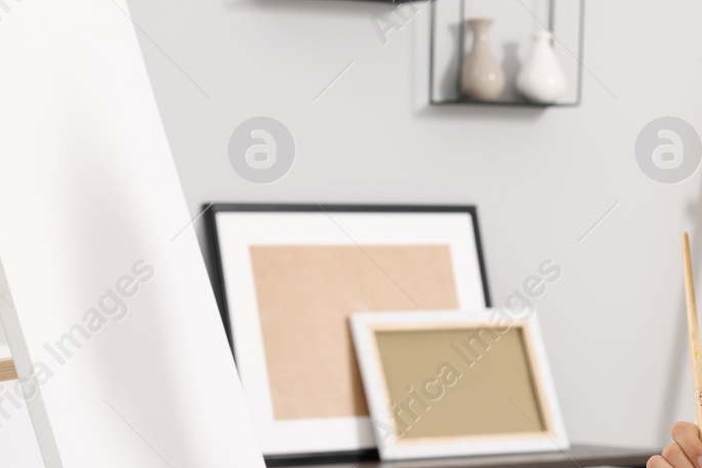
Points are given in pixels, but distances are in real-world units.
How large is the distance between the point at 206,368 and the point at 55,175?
298 millimetres

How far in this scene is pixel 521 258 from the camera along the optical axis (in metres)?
2.63

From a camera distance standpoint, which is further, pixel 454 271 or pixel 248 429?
pixel 454 271

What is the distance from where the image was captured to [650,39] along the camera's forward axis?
2.73 metres

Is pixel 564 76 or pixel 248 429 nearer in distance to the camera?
pixel 248 429

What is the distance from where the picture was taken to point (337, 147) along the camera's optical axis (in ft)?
8.26

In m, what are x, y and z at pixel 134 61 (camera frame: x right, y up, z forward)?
(-0.24, 0.19, 1.57)

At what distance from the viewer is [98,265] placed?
4.28ft

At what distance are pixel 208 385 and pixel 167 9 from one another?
1.13 m

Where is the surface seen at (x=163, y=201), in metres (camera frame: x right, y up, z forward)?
(-0.21, 0.03, 1.51)

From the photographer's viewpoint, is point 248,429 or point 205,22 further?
point 205,22

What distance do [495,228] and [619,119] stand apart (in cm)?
35

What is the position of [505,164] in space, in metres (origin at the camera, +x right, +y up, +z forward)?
(0.30, 0.14, 2.63)

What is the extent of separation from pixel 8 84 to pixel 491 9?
1.53 m

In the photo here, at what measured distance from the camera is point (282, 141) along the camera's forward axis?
2.49 meters

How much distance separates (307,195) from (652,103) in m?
0.76

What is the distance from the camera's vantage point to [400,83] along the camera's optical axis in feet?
8.40

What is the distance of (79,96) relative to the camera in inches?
54.9

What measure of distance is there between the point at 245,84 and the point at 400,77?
30 centimetres

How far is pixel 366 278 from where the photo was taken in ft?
8.13

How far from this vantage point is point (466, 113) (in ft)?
8.54
